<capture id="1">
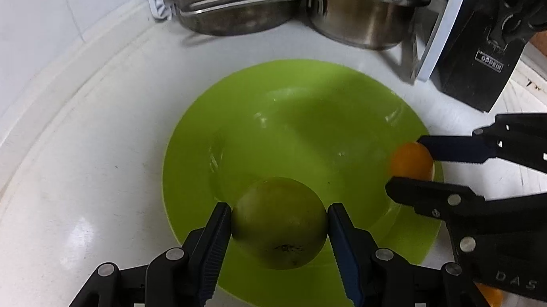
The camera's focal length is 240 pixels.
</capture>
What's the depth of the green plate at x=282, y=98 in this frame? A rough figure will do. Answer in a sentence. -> Along the camera's viewing axis, the green plate at x=282, y=98 is 22 centimetres out.
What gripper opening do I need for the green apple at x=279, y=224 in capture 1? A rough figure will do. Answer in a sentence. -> In reality, the green apple at x=279, y=224 in capture 1 is 4 centimetres wide.
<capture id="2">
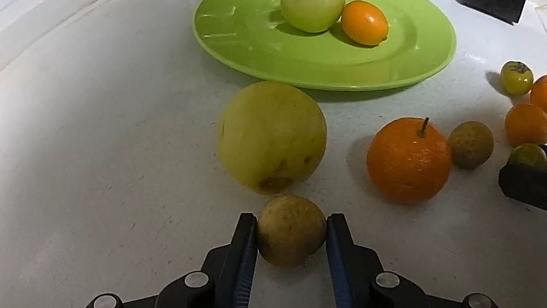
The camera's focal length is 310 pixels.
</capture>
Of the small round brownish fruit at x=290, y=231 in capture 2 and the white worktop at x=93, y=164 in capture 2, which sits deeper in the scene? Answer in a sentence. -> Looking at the small round brownish fruit at x=290, y=231 in capture 2 and the white worktop at x=93, y=164 in capture 2, the one further back is the white worktop.
